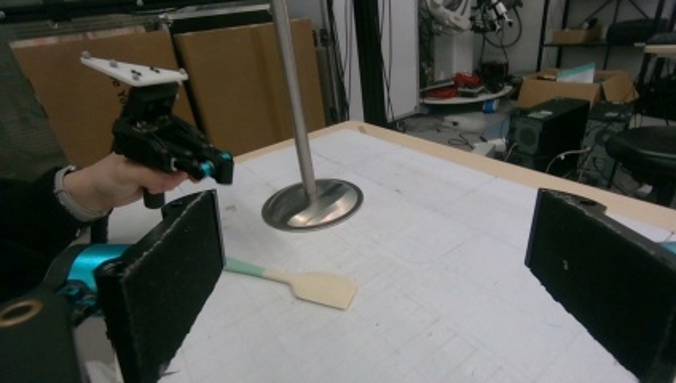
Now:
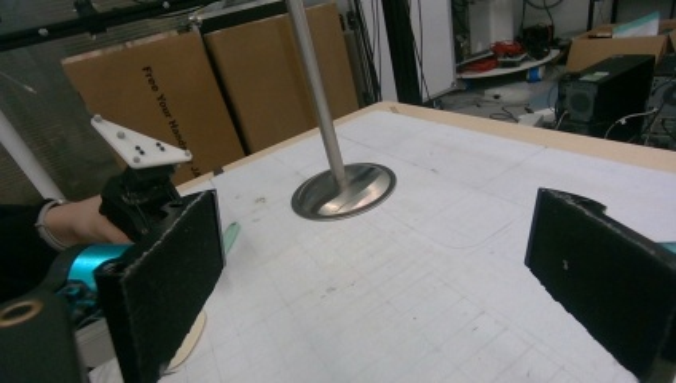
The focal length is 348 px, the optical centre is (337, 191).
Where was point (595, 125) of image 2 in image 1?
[539, 158]
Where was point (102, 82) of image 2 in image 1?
[58, 71]
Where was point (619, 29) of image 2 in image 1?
[562, 74]
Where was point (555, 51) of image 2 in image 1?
[508, 87]
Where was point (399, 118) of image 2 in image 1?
[367, 139]
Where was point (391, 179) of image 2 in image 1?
[358, 196]
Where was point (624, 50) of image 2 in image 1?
[565, 93]
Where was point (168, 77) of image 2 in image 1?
hidden
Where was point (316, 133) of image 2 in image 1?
[287, 146]
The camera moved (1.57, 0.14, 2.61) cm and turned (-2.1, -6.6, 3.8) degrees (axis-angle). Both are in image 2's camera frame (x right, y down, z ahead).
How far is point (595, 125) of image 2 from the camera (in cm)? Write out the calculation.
Match in image 1: (539, 158)
Lens distortion: small
With the camera's turn undone = (539, 158) rotated by (2.1, 6.6, -3.8) degrees = (595, 126)
Shift in y = 126 - 125 = 1 px, too small to triangulate
Depth by eye ~ 153.3 cm
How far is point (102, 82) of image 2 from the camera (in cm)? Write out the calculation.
Match in image 1: (58, 71)
Lens distortion: small
With the camera's turn undone = (58, 71) rotated by (2.1, 6.6, -3.8) degrees = (109, 83)
Shift in x = 109 - 102 = 7 px, too small to triangulate
Depth by eye ~ 175.8 cm
